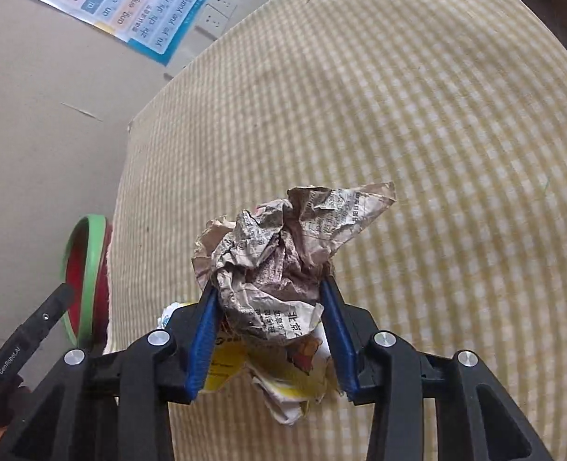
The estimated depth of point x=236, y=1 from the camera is 26.6 inches.
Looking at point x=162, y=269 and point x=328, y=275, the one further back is point x=162, y=269.
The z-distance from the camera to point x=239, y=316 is 3.9 inches.
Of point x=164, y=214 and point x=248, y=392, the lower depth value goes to point x=248, y=392.
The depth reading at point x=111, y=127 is 21.7 inches.
